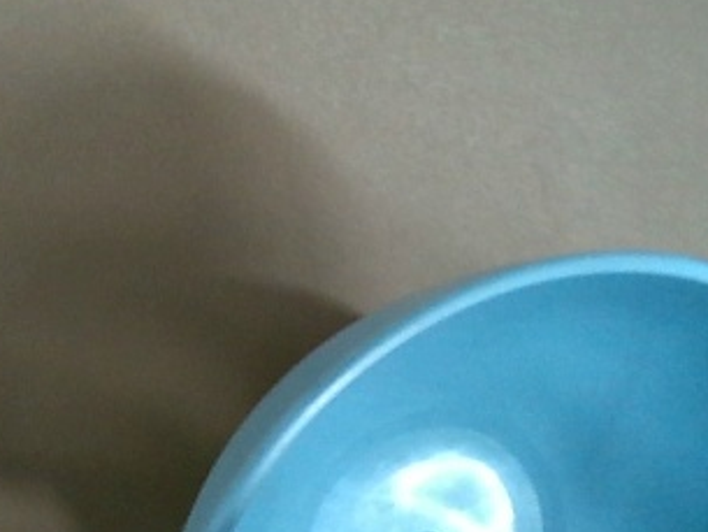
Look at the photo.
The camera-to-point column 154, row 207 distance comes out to 0.249 m.
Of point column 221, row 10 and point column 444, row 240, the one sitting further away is point column 444, row 240.
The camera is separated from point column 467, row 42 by 0.263 m.
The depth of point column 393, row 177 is 0.269 m.
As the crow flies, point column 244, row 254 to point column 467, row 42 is 0.087 m.
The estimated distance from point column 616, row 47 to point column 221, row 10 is 0.117 m.
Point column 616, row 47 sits 0.277 m from the camera.
